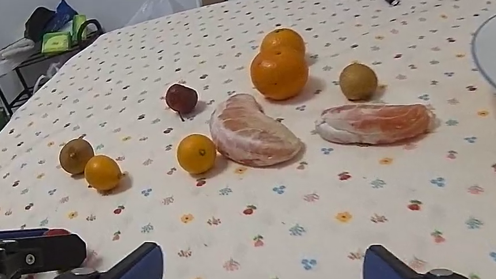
Prompt: Suppose the brown round fruit @ column 78, row 153 was accidentally set down in the small orange fruit @ column 279, row 74's spot. To return it, should it go left or right in this view?
a. right
b. left
Response: b

Prompt: Ignoring the half of the frame that the brown round fruit @ column 78, row 153 is in, which half remains to look at, right or left?
a. right
b. left
Response: a

Prompt: If the photo is cropped starting at the lower edge, would the brown round fruit @ column 78, row 153 be removed before the small orange fruit @ column 279, row 74?
a. yes
b. no
Response: a

